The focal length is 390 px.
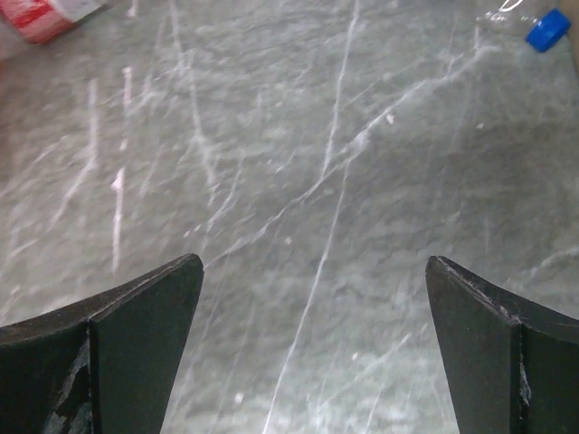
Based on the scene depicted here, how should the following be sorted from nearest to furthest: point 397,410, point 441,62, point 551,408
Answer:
point 551,408 < point 397,410 < point 441,62

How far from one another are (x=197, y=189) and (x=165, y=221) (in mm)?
41

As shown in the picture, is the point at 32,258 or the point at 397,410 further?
the point at 32,258

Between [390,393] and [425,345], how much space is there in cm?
4.5

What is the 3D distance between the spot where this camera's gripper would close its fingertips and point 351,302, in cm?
17.6

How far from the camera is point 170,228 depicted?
1.201ft

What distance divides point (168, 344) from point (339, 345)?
206 millimetres

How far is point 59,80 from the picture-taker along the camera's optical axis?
1.438ft

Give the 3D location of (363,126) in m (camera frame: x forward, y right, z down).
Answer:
(0.346, 0.066, -0.081)

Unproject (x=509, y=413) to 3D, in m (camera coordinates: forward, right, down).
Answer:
(0.077, 0.046, 0.041)

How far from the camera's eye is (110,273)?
37.0 centimetres

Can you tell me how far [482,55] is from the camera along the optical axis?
334 millimetres

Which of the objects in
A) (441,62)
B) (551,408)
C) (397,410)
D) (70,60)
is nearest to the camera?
(551,408)

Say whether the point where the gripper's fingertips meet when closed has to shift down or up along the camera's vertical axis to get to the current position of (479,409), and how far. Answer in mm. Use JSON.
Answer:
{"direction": "down", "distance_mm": 30}

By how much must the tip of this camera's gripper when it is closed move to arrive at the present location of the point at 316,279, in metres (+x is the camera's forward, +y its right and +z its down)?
(0.175, 0.013, 0.034)

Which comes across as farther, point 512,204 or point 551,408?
point 512,204

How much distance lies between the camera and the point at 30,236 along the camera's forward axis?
1.309ft

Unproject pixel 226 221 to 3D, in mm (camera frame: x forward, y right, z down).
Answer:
(355, -55, 4)

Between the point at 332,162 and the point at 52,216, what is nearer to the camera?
the point at 332,162

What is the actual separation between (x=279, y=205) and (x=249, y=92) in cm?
11.8

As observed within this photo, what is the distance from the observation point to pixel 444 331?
0.12 m

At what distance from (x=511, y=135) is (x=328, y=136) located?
156 millimetres

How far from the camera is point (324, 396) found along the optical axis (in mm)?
301

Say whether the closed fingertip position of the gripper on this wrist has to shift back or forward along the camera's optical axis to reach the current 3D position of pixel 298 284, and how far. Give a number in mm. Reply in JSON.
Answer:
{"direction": "forward", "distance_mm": 177}

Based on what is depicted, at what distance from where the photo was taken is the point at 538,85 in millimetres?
316

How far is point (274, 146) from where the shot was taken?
361 mm

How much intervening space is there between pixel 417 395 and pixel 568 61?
0.31m
